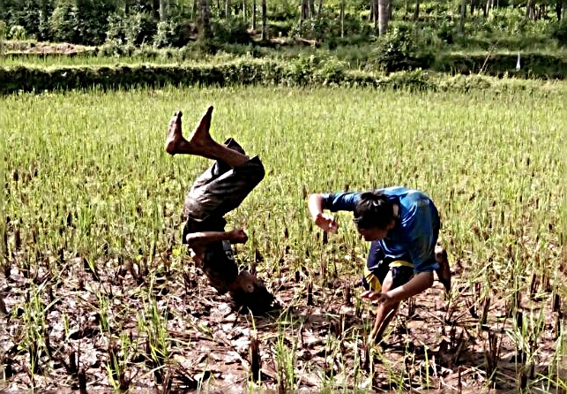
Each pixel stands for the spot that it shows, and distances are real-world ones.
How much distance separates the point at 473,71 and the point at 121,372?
1190 cm

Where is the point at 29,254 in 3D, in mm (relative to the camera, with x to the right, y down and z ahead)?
(-1154, 262, 3203)

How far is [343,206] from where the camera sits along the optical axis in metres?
2.35

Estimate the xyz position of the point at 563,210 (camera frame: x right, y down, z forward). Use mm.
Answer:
(1453, 71, 3664)

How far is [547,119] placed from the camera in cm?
740

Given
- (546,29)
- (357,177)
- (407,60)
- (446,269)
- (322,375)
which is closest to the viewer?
(322,375)

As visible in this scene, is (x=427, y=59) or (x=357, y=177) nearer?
(x=357, y=177)

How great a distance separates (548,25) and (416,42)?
7084 mm

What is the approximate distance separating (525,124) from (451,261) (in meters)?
4.33

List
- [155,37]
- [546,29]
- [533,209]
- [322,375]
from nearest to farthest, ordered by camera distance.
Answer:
[322,375] < [533,209] < [155,37] < [546,29]

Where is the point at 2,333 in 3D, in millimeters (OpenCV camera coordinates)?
(-957, 464, 2398)

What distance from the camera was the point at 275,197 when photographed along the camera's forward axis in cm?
416

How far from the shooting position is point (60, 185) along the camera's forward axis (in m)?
4.46

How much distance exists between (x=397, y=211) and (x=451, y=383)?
56 centimetres

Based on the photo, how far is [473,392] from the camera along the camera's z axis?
2.12 metres

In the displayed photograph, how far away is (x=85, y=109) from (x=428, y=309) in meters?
5.86

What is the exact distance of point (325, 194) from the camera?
238 centimetres

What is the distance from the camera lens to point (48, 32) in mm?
16125

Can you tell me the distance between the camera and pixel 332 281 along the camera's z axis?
3.02 metres

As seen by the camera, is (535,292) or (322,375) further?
(535,292)

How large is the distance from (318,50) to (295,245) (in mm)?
11765

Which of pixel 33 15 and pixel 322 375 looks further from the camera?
pixel 33 15

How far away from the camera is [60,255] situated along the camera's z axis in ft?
10.6
